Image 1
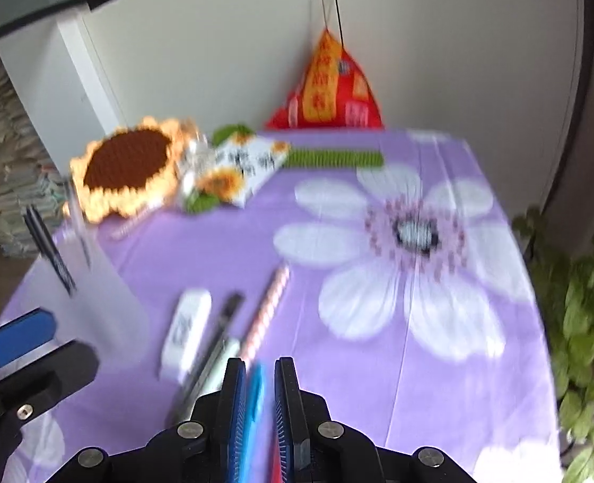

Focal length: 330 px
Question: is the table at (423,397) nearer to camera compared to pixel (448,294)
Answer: yep

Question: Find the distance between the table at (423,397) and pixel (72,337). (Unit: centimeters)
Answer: 25.1

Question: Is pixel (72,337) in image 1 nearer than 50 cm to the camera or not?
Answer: yep

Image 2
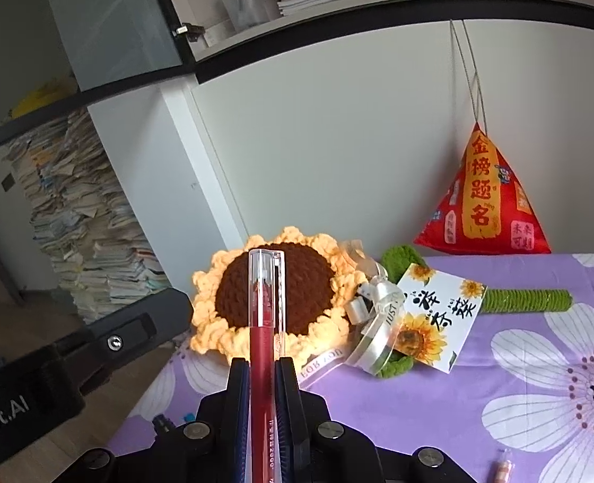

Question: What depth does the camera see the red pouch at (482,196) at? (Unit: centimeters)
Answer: 40.6

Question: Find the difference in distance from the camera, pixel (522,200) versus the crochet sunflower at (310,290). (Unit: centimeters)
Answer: 6.4

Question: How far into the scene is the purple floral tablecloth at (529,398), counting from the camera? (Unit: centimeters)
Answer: 19.6

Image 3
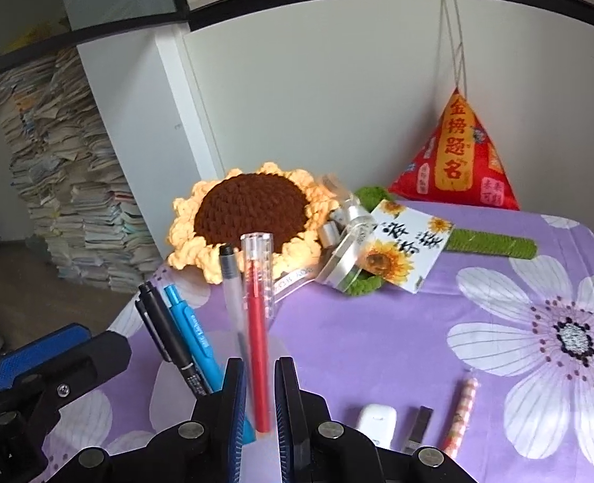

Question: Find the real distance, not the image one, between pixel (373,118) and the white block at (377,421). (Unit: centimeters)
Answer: 52.2

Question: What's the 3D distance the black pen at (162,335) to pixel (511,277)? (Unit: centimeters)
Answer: 32.1

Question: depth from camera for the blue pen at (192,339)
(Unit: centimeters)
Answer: 15.2

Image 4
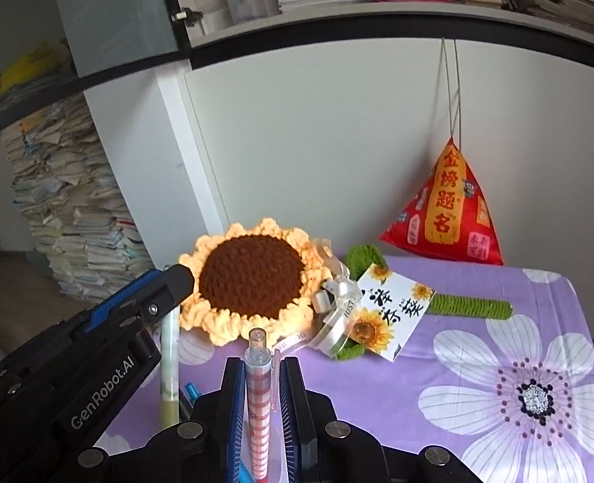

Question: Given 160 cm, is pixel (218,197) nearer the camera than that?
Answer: yep

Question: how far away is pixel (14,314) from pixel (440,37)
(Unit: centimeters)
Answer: 221.6

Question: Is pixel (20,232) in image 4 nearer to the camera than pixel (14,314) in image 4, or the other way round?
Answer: pixel (14,314) in image 4

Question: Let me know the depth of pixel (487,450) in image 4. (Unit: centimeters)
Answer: 21.6

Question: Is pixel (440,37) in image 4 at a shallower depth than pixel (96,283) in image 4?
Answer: yep

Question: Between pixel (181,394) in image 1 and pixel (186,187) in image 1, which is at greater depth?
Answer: pixel (186,187) in image 1

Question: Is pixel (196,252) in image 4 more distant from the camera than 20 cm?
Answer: yep

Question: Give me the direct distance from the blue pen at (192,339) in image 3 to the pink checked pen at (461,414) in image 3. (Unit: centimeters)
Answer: 18.2

